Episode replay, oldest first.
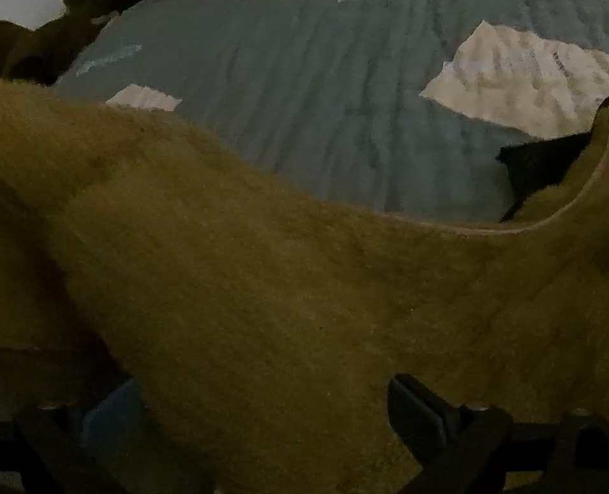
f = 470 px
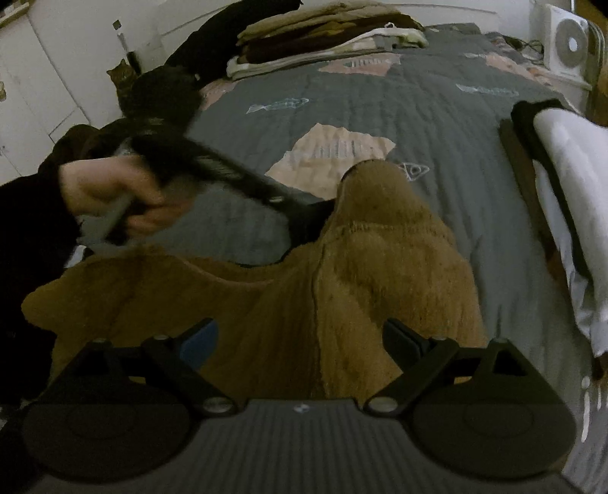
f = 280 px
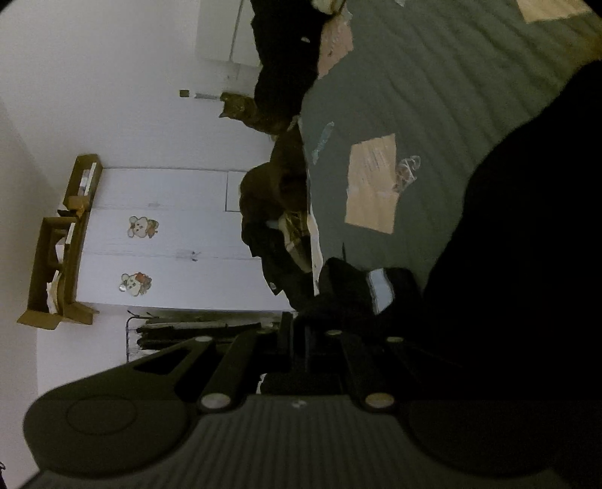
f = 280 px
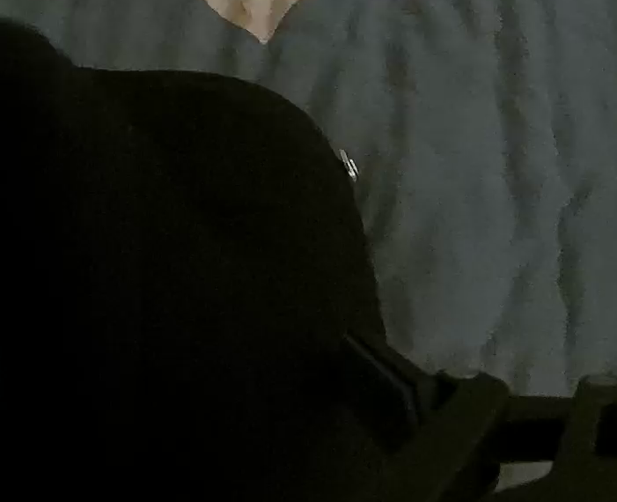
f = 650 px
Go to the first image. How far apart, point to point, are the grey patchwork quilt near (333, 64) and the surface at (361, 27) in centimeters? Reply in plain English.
It's about 9.5 centimeters.
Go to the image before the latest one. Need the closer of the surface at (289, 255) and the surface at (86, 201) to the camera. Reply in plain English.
Closer: the surface at (289, 255)
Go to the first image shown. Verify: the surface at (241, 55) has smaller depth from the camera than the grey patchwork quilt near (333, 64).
No
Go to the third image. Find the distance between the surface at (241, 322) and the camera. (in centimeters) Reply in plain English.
Roughly 192.9 centimeters.
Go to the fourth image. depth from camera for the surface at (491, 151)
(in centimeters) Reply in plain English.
30.2 centimeters.
